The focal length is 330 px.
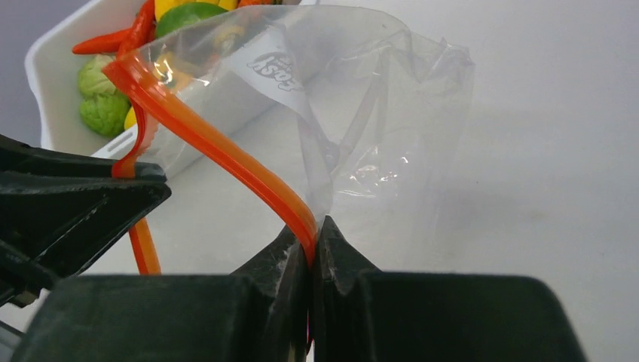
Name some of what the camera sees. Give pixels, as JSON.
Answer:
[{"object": "zipper", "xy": [227, 157]}]

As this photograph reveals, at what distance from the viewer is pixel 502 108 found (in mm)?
438

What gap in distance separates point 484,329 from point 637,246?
461 mm

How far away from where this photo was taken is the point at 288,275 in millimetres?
81

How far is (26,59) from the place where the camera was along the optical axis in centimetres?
51.9

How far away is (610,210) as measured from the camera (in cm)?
36.5

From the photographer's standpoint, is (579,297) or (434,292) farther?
(579,297)

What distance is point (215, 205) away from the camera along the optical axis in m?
0.506

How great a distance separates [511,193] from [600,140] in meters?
0.124

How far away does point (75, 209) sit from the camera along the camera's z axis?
189 mm

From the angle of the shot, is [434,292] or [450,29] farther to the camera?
[450,29]

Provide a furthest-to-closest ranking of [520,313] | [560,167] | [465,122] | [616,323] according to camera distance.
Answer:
[465,122]
[560,167]
[616,323]
[520,313]

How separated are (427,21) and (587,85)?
241 millimetres

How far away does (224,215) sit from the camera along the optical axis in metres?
0.497

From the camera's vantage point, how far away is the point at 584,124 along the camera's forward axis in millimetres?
404

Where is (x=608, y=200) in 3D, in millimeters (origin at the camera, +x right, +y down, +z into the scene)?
(335, 25, 369)

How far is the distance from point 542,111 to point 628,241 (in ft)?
0.582

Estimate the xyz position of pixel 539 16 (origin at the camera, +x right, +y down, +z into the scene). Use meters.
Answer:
(0.325, -0.238, 0.470)
